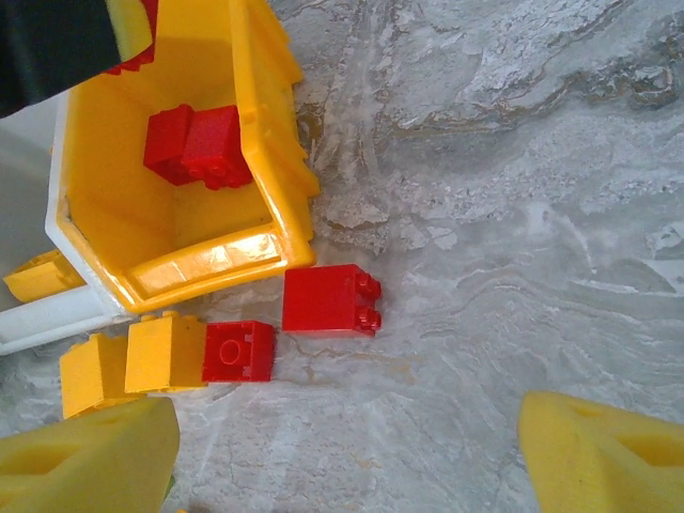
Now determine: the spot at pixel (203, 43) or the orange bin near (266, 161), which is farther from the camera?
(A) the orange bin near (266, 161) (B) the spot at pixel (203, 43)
(B) the spot at pixel (203, 43)
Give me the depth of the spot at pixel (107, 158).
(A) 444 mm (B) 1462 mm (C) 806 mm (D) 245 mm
(D) 245 mm
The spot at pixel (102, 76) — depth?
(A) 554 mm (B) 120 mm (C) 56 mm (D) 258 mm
(D) 258 mm
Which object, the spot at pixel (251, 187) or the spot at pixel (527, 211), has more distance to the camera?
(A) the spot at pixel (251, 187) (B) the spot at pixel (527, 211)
(A) the spot at pixel (251, 187)
